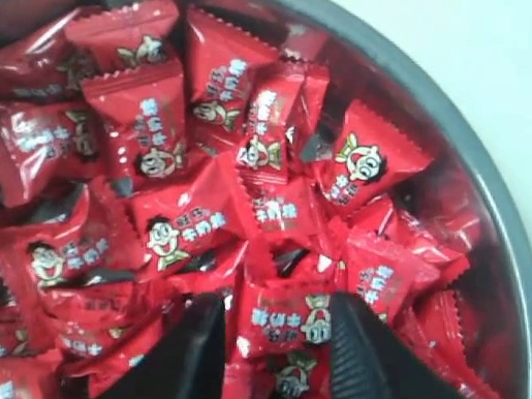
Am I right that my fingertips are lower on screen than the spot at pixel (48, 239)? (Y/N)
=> Y.
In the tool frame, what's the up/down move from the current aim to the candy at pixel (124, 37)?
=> 62 mm up.
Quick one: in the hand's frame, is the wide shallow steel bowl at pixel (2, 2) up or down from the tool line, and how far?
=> 71 mm up.
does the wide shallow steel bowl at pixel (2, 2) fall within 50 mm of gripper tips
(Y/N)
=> N.
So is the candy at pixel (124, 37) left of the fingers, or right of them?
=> Left.
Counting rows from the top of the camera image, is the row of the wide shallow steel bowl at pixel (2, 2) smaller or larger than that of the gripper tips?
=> Smaller.
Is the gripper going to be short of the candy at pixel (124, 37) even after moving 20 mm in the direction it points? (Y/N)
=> Y.
